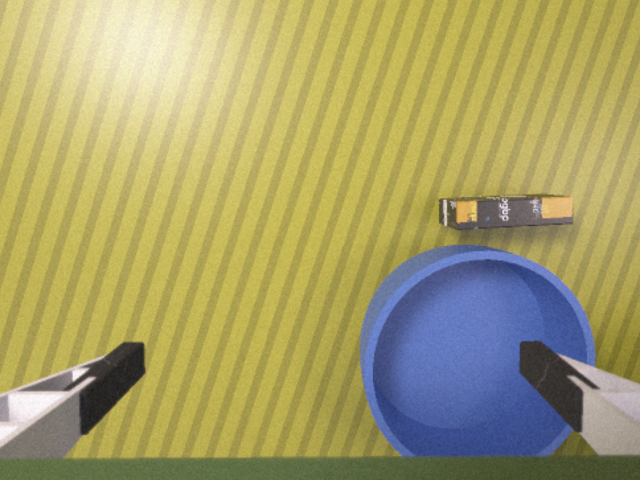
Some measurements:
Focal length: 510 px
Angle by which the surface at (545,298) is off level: 85°
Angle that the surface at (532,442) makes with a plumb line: 1°
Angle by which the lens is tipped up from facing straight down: 8°
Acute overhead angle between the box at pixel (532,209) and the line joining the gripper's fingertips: 3°
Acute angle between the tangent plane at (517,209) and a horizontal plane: 0°
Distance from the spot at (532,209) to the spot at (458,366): 113 millimeters
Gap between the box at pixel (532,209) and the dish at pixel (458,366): 10 millimeters
